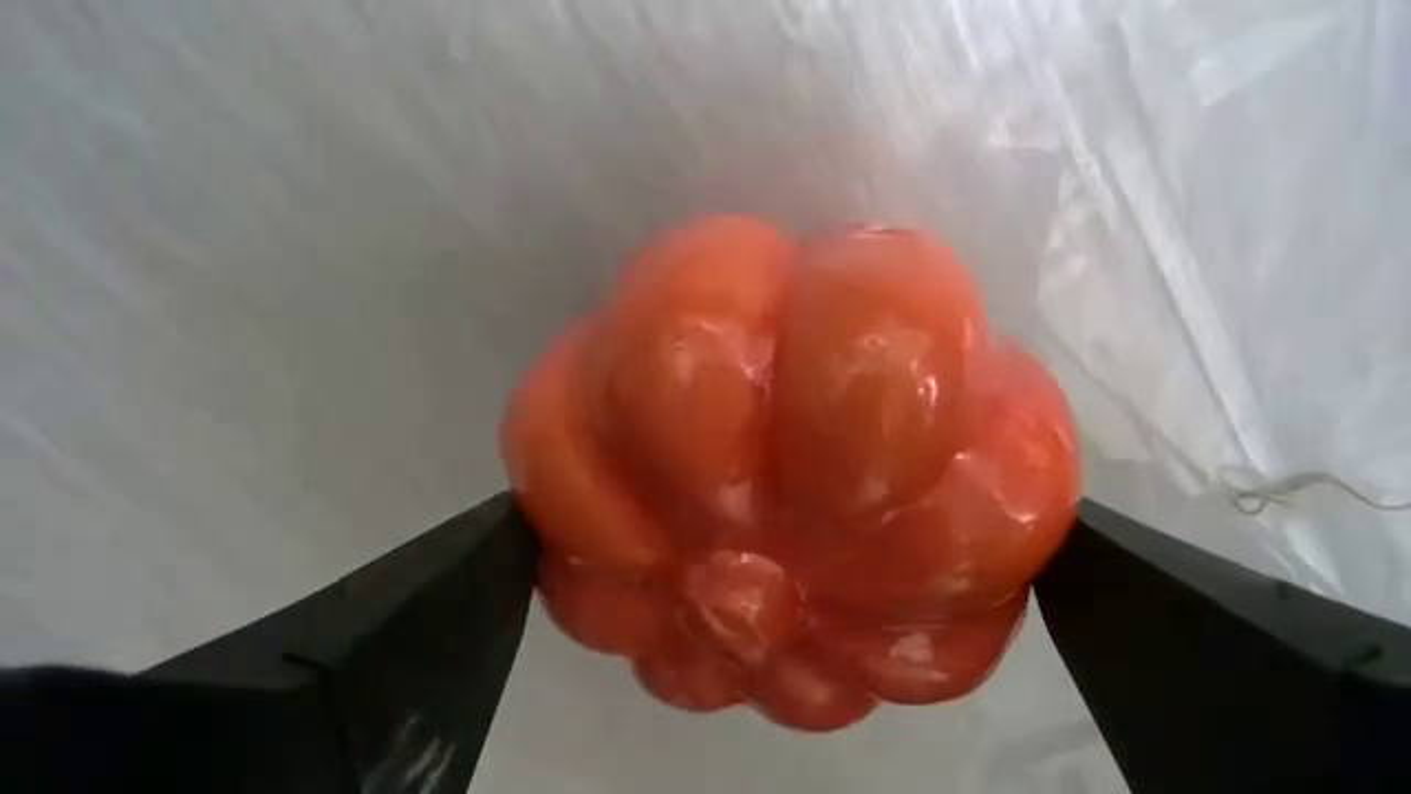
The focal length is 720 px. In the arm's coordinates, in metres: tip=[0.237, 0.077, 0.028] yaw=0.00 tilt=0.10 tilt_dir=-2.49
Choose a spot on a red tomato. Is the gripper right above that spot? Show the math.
Red tomato: pixel (790, 451)
Going straight down, the gripper lands at: (779, 524)
Offset right in the picture ≈ 0.000 m
Offset up in the picture ≈ 0.023 m
Picture right, in the arm's axes = (cos(yaw), sin(yaw)) = (cos(0.00), sin(0.00)) = (1.000, 0.000)
Picture up, in the arm's axes = (-sin(yaw), cos(yaw)) = (0.000, 1.000)
Move = offset right × picture right + offset up × picture up = 0.000 × (1.000, 0.000) + 0.023 × (0.000, 1.000) = (0.000, 0.023) m
Goal = tip + move = (0.237, 0.077) + (0.000, 0.023) = (0.237, 0.100) m
Distance to move = √(0.000² + 0.023²) = 0.023 m
Lined up (within 0.02 m)? 0.023 ≥ 0.02, so no
